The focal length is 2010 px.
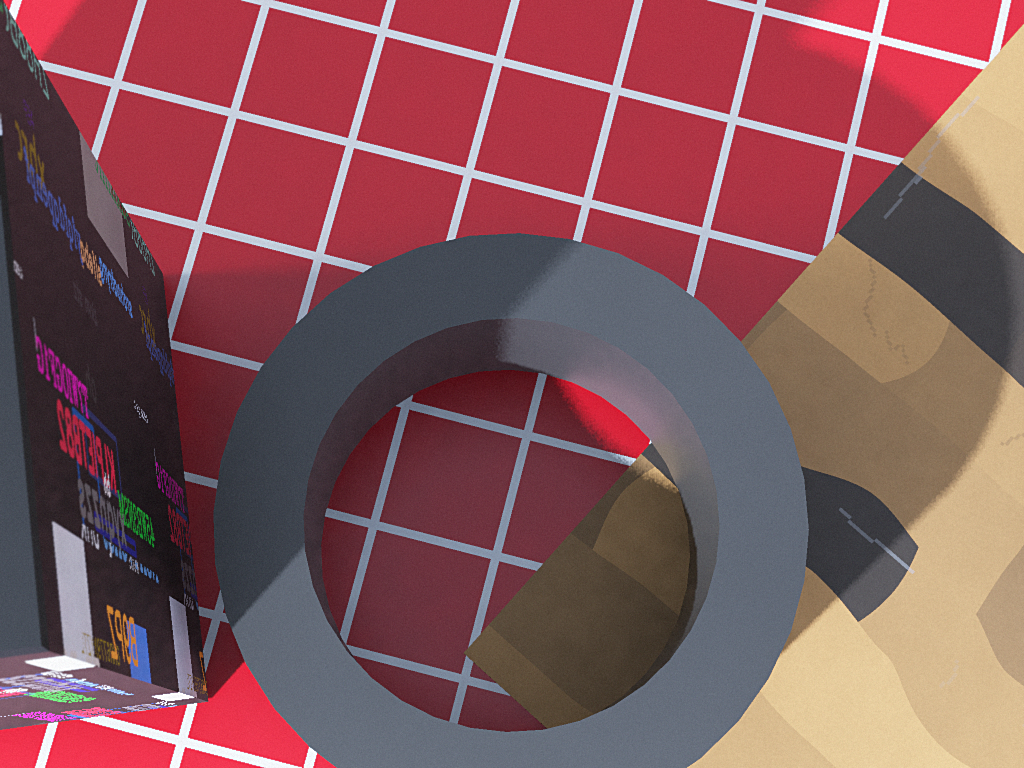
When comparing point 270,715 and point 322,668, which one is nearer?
point 322,668

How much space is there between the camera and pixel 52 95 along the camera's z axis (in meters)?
0.307

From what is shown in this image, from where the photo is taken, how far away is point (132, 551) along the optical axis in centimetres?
32.9

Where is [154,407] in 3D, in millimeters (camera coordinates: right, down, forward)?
(-68, 4, 381)

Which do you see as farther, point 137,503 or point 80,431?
point 137,503

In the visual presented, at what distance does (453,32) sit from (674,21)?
48 millimetres

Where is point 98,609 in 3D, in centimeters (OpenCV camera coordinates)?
(-5.9, 3.2, 28.9)

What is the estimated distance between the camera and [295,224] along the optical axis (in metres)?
0.427

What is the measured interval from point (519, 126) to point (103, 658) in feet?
0.602

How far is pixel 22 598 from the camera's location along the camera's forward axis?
0.817ft

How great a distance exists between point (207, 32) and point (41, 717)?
0.495 ft

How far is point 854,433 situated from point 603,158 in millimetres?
79

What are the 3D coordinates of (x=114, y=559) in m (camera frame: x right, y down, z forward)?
(-0.061, 0.027, 0.309)

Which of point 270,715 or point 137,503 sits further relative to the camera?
point 270,715

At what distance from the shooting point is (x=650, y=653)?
1.348ft

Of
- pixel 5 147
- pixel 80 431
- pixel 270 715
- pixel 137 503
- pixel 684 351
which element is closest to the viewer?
pixel 5 147

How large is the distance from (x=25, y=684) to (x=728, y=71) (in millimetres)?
215

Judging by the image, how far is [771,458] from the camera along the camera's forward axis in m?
0.371

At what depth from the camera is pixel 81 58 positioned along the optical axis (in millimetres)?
433

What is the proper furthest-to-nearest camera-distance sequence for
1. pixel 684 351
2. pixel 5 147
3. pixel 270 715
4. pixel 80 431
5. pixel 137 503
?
pixel 270 715
pixel 684 351
pixel 137 503
pixel 80 431
pixel 5 147

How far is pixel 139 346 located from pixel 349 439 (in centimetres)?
5.2

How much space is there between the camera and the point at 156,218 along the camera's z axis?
42.7cm

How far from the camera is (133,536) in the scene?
1.090 feet
